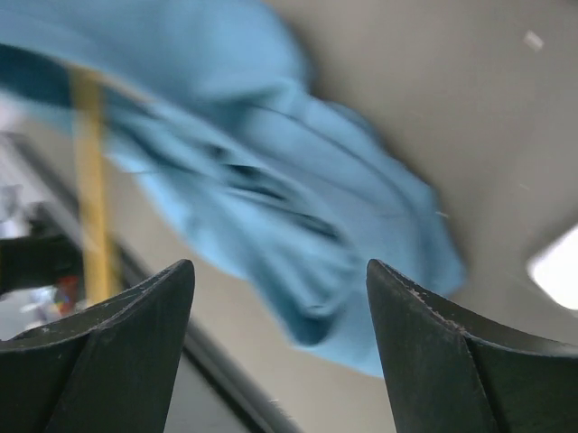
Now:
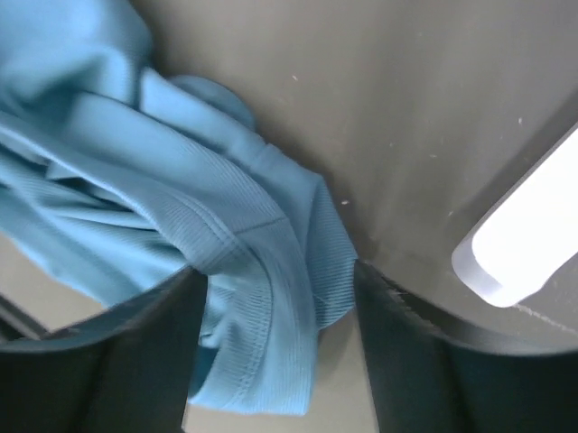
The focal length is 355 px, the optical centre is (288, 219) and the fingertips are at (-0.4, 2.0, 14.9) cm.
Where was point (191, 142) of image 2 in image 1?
[341, 151]
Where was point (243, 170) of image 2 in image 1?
[377, 175]
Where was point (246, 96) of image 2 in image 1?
[376, 122]
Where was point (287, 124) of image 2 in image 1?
[408, 147]
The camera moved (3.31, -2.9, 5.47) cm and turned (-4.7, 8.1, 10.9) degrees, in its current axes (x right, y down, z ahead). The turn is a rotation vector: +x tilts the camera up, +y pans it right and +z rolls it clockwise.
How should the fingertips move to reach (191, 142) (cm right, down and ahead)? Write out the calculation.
In image 1: (341, 151)
Lens distortion: small
Without the rotation = (341, 151) rotated by (4.7, -8.1, -10.9) degrees = (275, 117)
Disparity in x = 275 - 191 = 84 px
Pixels from centre = 275 - 288 = -13 px
Depth = (focal length · move right - pixels from centre · move ahead) / disparity = (355 · 3.31 - (-13) · 5.47) / 84 = (1175.05 - (-71.11)) / 84 = 1246.16 / 84 = 14.8 cm
Right of the camera = (x - centre x) · depth / focal length = (191 - 288) · 14.8 / 355 = -4.0 cm
Down from the camera = (y - centre y) · depth / focal length = (142 - 219) · 14.8 / 355 = -3.2 cm
From the fingertips = (right, down, depth) - fingertips = (-4.0, -3.2, 14.8) - (-0.4, 2.0, 14.9) = (-3.6, -5.2, -0.1) cm
Would closing now pinch that exact spot? no
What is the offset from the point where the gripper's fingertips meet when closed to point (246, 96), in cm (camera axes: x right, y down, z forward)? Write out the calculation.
In image 1: (376, 122)
Lens distortion: small
Without the rotation = (376, 122) rotated by (4.7, -8.1, -10.9) degrees = (304, 82)
Disparity in x = 304 - 246 = 58 px
Pixels from centre = 304 - 288 = 16 px
Depth = (focal length · move right - pixels from centre · move ahead) / disparity = (355 · 3.31 - 16 · 5.47) / 58 = (1175.05 - 87.52) / 58 = 1087.53 / 58 = 18.8 cm
Right of the camera = (x - centre x) · depth / focal length = (246 - 288) · 18.8 / 355 = -2.2 cm
Down from the camera = (y - centre y) · depth / focal length = (96 - 219) · 18.8 / 355 = -6.5 cm
From the fingertips = (right, down, depth) - fingertips = (-2.2, -6.5, 18.8) - (-0.4, 2.0, 14.9) = (-1.8, -8.5, 3.9) cm
Would closing now pinch that exact spot? no
